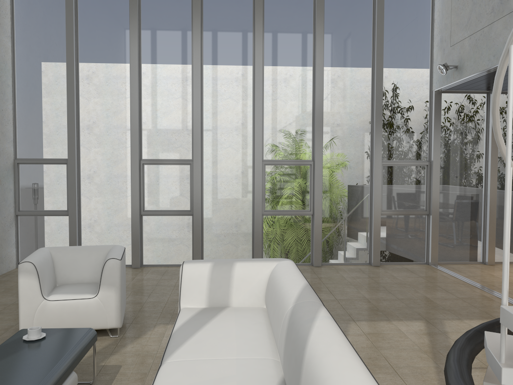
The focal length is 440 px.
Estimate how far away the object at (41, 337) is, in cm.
281.1
